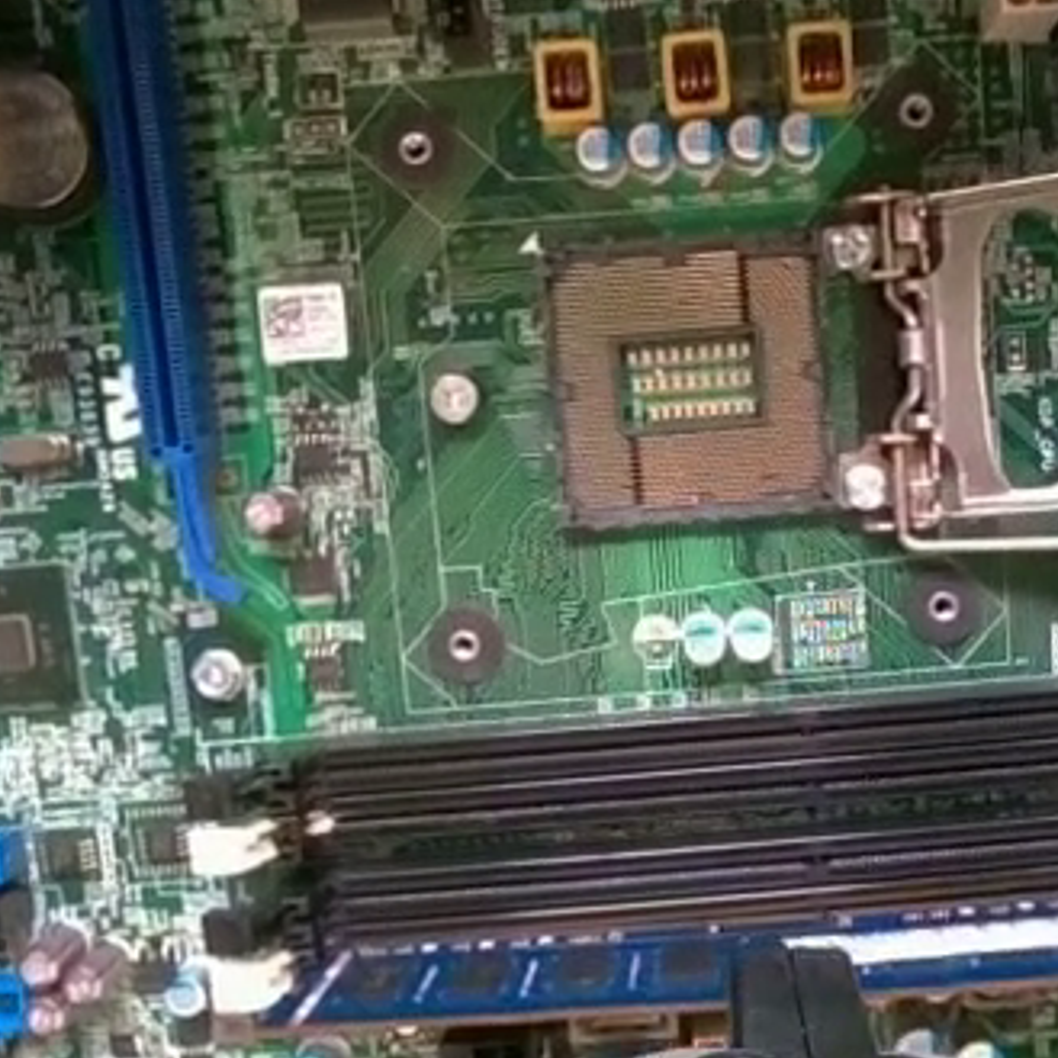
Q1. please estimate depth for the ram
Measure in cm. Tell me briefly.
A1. Around 18.5 cm.

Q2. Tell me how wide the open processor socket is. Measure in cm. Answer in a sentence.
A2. I'd put it at 4.0 cm.

